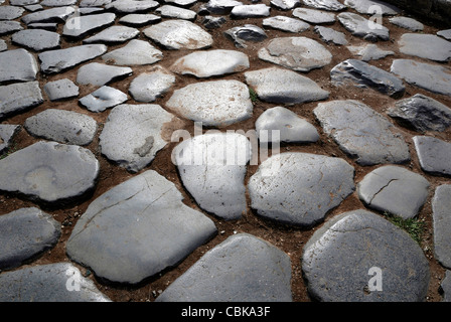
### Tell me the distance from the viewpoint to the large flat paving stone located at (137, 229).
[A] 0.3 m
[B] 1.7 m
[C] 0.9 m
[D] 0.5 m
B

